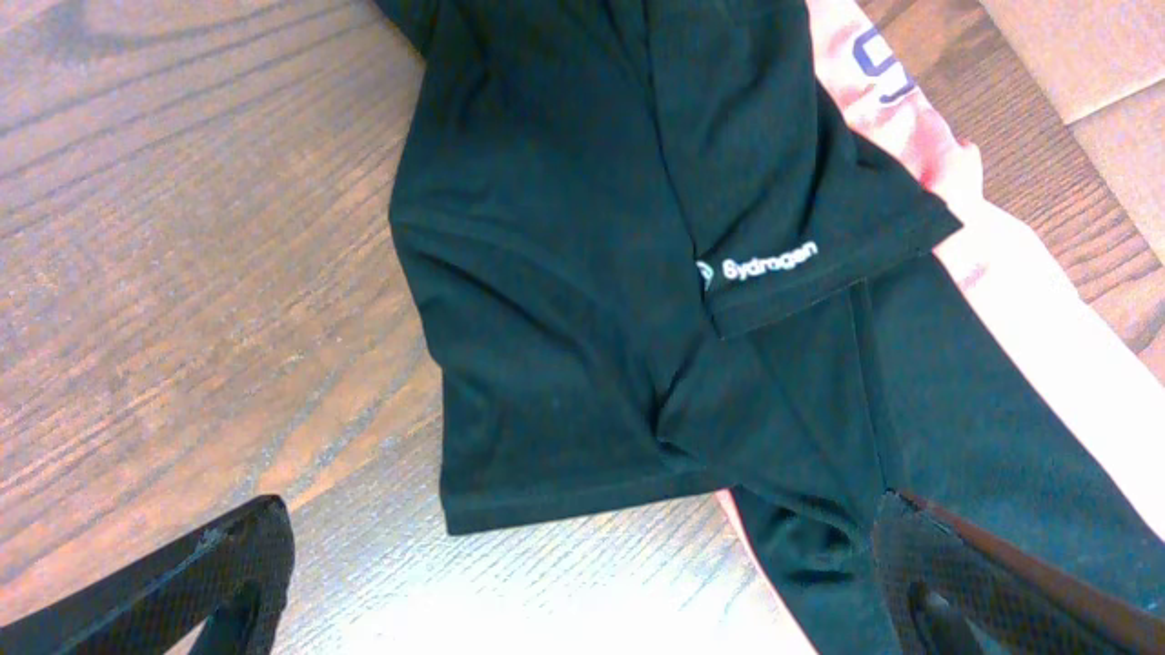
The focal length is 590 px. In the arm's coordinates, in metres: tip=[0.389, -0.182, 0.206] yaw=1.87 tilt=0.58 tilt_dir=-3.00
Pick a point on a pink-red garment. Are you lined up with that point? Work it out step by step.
Pink-red garment: pixel (911, 110)
Spot straight below the gripper: (537, 451)
Error right in the image ≈ 0.212 m
Error up in the image ≈ 0.192 m
Image right, in the arm's axes = (cos(yaw), sin(yaw)) = (cos(1.87), sin(1.87)) = (-0.295, 0.956)
Image up, in the arm's axes = (-sin(yaw), cos(yaw)) = (-0.956, -0.295)
Move = error right × image right + error up × image up = 0.212 × (-0.295, 0.956) + 0.192 × (-0.956, -0.295) = (-0.246, 0.146) m
Target = tip + move = (0.389, -0.182) + (-0.246, 0.146) = (0.143, -0.036) m
Distance to move = √((-0.246)² + 0.146²) = 0.286 m
Lined up (within 0.02 m)? 0.286 ≥ 0.02, so no
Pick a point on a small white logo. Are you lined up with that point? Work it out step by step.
Small white logo: pixel (707, 275)
Spot straight below the gripper: (537, 451)
Error right in the image ≈ 0.085 m
Error up in the image ≈ 0.089 m
Image right, in the arm's axes = (cos(yaw), sin(yaw)) = (cos(1.87), sin(1.87)) = (-0.295, 0.956)
Image up, in the arm's axes = (-sin(yaw), cos(yaw)) = (-0.956, -0.295)
Move = error right × image right + error up × image up = 0.085 × (-0.295, 0.956) + 0.089 × (-0.956, -0.295) = (-0.110, 0.055) m
Target = tip + move = (0.389, -0.182) + (-0.110, 0.055) = (0.279, -0.127) m
Distance to move = √((-0.110)² + 0.055²) = 0.123 m
Lined up (within 0.02 m)? 0.123 ≥ 0.02, so no
